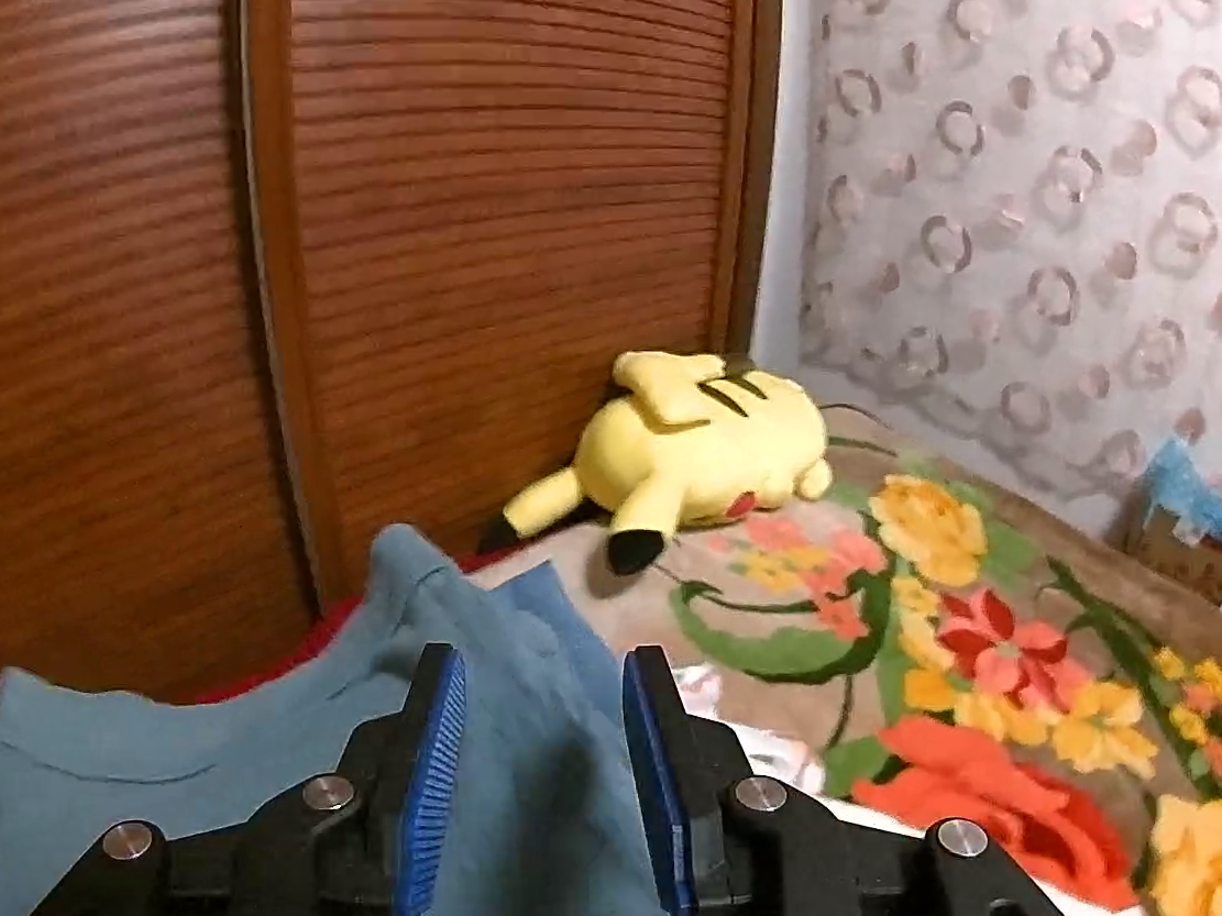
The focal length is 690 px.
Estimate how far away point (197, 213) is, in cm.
55.9
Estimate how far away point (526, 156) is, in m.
0.729
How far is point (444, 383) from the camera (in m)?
0.798
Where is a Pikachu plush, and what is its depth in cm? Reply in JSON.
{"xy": [709, 440], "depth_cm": 85.1}
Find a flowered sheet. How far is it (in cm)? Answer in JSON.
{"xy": [960, 653], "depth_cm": 69.6}
